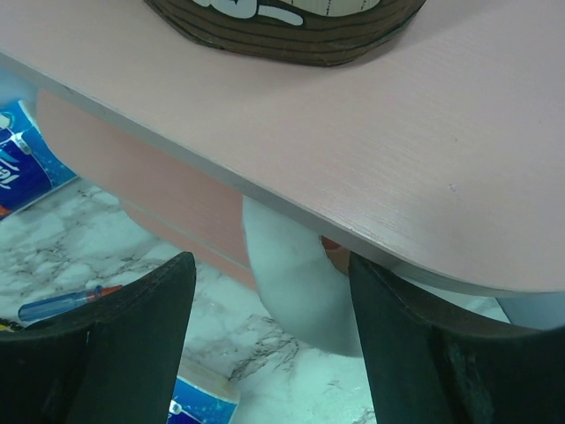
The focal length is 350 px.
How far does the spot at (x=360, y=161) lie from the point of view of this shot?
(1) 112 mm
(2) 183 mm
(1)
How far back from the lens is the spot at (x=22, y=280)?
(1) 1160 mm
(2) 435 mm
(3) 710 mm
(2)
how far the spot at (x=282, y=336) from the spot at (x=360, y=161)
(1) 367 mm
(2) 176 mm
(1)
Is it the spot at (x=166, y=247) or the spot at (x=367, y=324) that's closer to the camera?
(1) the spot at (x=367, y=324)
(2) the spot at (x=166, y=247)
(1)
